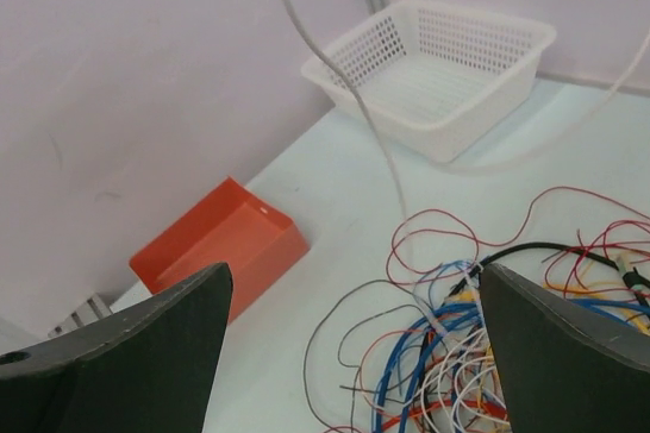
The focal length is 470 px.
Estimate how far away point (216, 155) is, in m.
0.80
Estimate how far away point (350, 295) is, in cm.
57.9
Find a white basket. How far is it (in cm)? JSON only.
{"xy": [438, 69], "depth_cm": 84.2}
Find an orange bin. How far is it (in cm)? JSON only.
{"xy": [231, 228], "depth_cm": 73.5}
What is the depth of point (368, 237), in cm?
63.4
